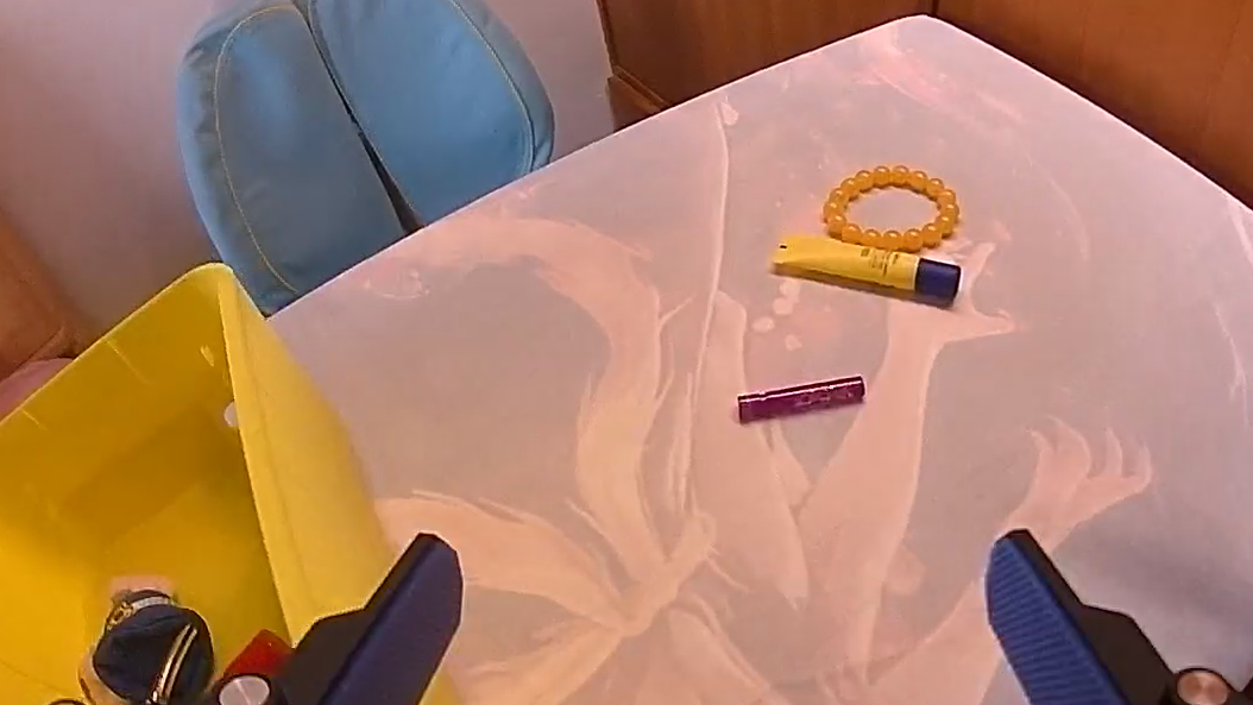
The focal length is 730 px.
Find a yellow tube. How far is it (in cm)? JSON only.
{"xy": [803, 253], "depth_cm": 38.9}
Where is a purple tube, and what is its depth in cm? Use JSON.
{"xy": [823, 392], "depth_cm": 33.5}
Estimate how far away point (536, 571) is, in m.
0.298
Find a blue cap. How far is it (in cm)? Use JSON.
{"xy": [936, 281], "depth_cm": 36.2}
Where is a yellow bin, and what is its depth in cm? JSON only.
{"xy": [182, 452], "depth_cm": 31.8}
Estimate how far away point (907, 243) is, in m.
0.391
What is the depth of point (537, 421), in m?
0.349
